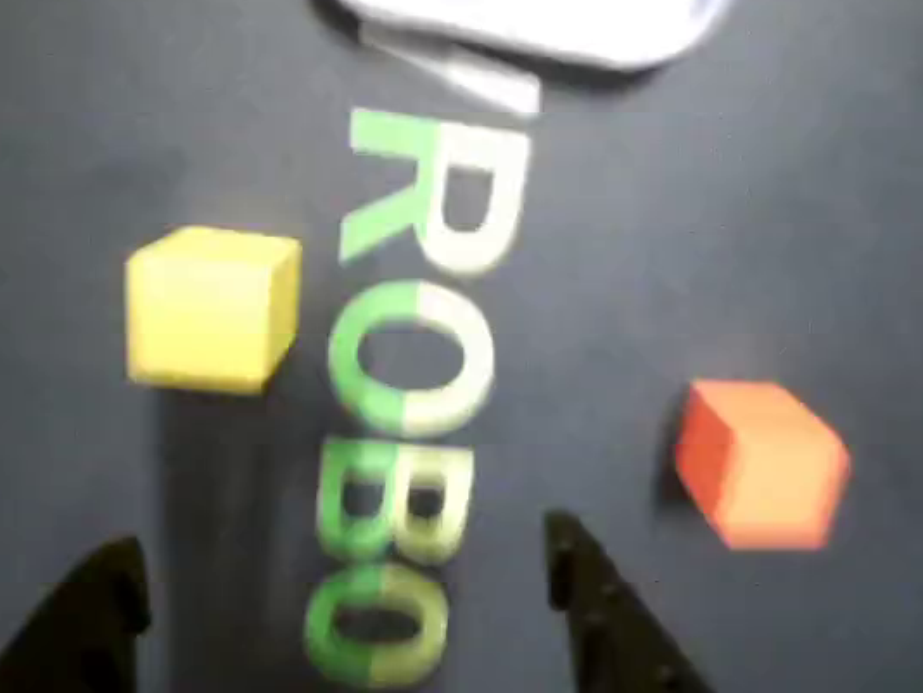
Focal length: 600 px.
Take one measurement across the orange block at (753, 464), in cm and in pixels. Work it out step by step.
Real size ≈ 4.0 cm
Opposite edges: (734, 548), (773, 384)
Size in the image = √((773 - 734)² + (548 - 384)²) = 169 px
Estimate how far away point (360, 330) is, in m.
0.142
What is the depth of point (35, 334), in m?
0.139
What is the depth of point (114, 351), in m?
0.141
